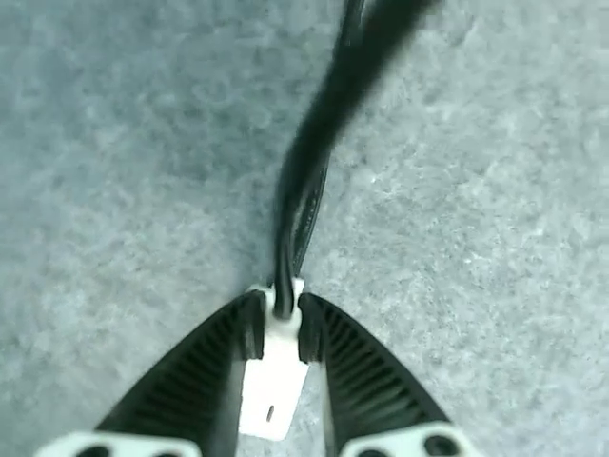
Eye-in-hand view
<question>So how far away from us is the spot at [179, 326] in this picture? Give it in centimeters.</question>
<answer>about 13.6 centimeters</answer>
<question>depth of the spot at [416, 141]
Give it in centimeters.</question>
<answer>about 13.3 centimeters</answer>
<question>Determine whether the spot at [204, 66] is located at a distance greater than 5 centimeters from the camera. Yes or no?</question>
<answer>yes</answer>
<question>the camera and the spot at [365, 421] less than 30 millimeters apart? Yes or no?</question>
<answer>no</answer>
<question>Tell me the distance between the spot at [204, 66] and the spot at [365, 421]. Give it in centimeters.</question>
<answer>about 9.8 centimeters</answer>
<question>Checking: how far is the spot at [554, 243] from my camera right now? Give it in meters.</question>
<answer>about 0.148 meters</answer>
